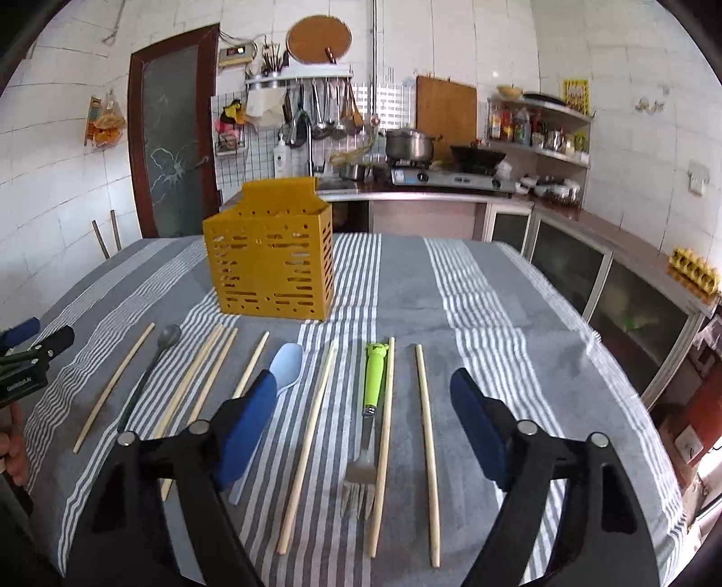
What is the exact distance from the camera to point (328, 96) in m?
1.239

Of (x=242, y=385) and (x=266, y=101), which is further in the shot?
(x=266, y=101)

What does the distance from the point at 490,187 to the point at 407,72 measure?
35.02 inches

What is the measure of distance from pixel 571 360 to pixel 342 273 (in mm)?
356

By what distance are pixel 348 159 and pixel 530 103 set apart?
4.071ft

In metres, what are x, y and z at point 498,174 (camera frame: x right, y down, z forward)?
(0.813, -0.725, 1.393)

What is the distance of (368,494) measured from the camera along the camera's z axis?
160mm

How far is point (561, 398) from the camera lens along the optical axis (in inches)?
8.45

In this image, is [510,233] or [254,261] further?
[510,233]

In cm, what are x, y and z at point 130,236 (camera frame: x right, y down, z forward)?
(-159.2, -41.8, 138.9)

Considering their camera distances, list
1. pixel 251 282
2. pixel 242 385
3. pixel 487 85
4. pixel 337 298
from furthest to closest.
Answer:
pixel 487 85
pixel 337 298
pixel 251 282
pixel 242 385

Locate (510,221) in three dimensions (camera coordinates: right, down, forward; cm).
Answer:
(77.7, -39.6, 126.2)

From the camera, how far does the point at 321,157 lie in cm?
140.6

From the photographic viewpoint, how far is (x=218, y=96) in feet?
3.700

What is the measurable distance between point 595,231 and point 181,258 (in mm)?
1463

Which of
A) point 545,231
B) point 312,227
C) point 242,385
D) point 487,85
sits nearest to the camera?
point 242,385

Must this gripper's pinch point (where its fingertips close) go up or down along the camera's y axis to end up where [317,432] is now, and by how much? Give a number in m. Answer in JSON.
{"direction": "down", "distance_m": 0.074}

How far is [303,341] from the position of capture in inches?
11.98

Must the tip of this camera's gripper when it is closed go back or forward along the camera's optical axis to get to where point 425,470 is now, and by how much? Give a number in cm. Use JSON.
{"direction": "forward", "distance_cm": 4.5}

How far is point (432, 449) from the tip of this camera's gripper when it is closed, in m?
0.112

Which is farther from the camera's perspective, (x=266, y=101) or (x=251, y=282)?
(x=266, y=101)

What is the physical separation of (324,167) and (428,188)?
0.610 meters

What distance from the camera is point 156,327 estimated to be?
311 millimetres

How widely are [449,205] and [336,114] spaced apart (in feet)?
2.651

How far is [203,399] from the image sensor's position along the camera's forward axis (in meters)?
0.221

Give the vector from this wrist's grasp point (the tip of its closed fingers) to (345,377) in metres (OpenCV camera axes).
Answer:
(-0.017, 0.041, 0.132)

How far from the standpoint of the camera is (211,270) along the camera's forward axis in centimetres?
32.0
